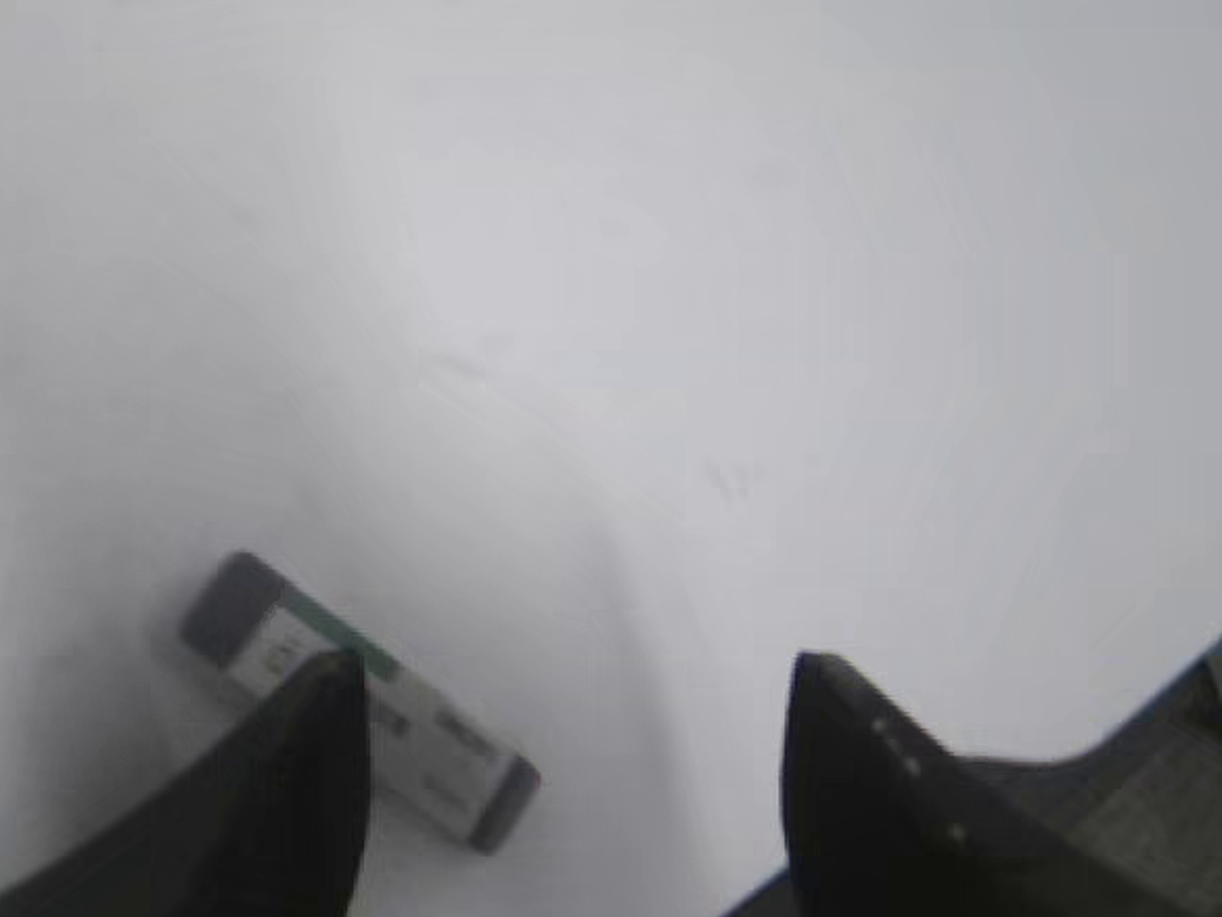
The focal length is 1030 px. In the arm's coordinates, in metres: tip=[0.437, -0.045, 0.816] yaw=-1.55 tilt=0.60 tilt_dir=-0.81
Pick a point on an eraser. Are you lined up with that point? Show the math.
Eraser: at (432, 731)
Where the gripper would land, going straight down: (445, 686)
Offset right in the image: about -0.003 m
Offset up in the image: about -0.006 m
Image right, in the arm's axes = (cos(yaw), sin(yaw)) = (cos(-1.55), sin(-1.55)) = (0.021, -1.000)
Image up, in the arm's axes = (-sin(yaw), cos(yaw)) = (1.000, 0.021)
Move = offset right * image right + offset up * image up = -0.003 * (0.021, -1.000) + (-0.006) * (1.000, 0.021) = (-0.006, 0.003) m
Goal = tip + move = (0.437, -0.045) + (-0.006, 0.003) = (0.431, -0.042) m
Length of the move = sqrt((-0.006)^2 + 0.003^2) = 0.007 m
Lined up (within 0.02 m)? 0.007 < 0.02, so yes
